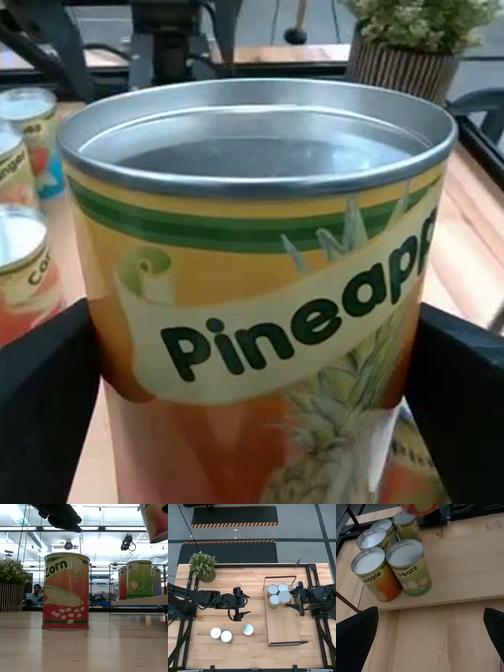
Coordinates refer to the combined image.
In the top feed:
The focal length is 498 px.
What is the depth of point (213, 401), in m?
0.08
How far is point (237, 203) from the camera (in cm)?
6.3
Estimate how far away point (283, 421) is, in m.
0.08
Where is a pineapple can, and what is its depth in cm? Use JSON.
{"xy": [254, 290], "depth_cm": 6.7}
